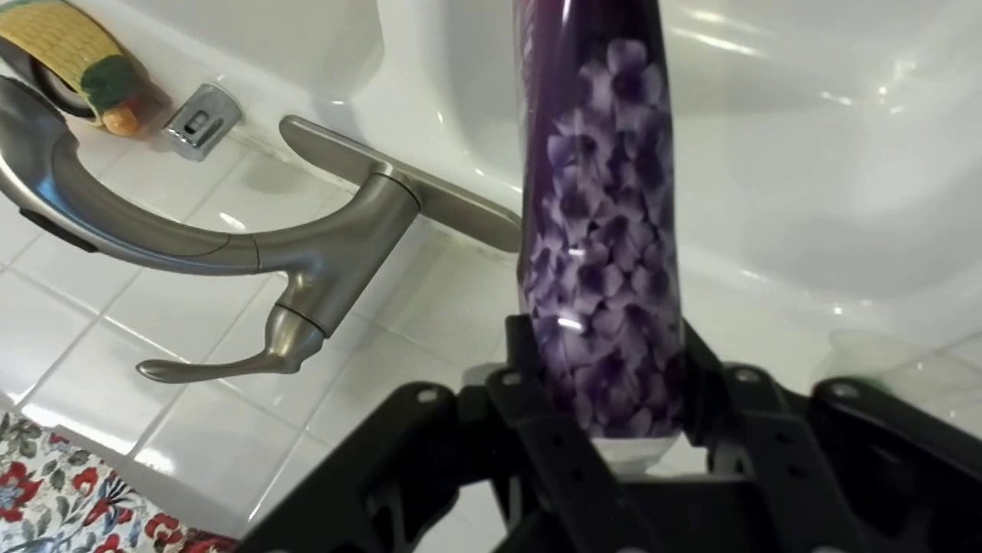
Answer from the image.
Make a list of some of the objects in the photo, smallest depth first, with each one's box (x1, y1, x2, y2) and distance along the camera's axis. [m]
- floral cloth: [0, 414, 236, 553], 0.403 m
- white sink: [77, 0, 982, 373], 0.411 m
- brushed metal faucet: [0, 78, 420, 382], 0.439 m
- yellow ceramic sponge holder: [0, 0, 143, 136], 0.515 m

